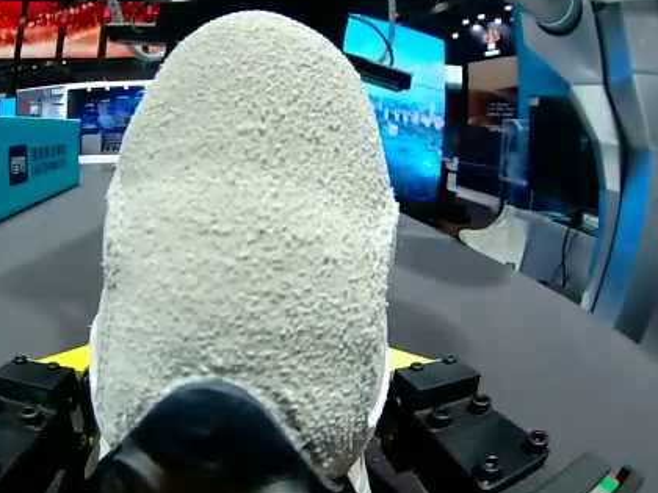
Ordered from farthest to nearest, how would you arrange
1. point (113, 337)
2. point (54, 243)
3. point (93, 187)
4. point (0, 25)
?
1. point (0, 25)
2. point (93, 187)
3. point (54, 243)
4. point (113, 337)

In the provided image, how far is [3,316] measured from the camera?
123mm

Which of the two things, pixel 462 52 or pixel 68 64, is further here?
pixel 462 52

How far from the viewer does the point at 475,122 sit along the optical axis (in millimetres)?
4618

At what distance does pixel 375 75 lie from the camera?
5.26 inches

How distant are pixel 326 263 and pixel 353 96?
37 mm

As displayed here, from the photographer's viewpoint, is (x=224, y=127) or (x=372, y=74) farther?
(x=372, y=74)

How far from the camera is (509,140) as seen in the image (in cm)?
201.9

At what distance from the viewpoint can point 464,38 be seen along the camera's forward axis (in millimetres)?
4433

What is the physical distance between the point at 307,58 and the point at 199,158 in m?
0.032

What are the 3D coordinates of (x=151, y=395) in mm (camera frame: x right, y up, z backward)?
(-31, -28, -50)

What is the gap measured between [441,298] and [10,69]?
637.6 centimetres

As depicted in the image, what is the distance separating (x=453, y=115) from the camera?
4952 millimetres

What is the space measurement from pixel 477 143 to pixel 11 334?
5.419 meters

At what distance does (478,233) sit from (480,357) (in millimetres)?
1945

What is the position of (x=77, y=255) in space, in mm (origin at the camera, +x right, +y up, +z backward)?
(-216, -12, -229)

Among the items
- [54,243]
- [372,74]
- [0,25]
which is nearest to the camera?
[372,74]

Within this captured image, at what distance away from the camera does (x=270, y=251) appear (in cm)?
5.7

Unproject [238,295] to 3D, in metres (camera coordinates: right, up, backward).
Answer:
(-0.015, -0.009, -0.056)

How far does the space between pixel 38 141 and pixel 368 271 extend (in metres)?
0.544

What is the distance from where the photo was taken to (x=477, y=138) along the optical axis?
4.635 meters

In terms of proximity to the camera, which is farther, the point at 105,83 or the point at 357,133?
the point at 105,83

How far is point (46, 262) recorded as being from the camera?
204 mm
